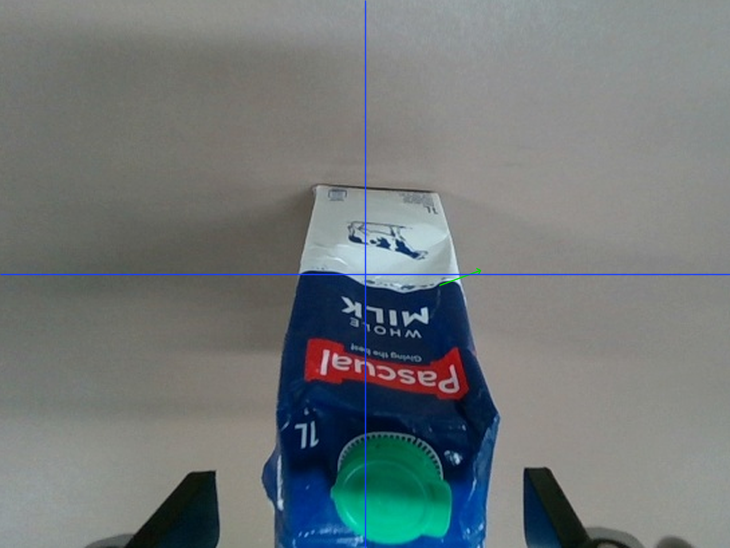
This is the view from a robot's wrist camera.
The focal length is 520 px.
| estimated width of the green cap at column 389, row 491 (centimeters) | 3.3 |
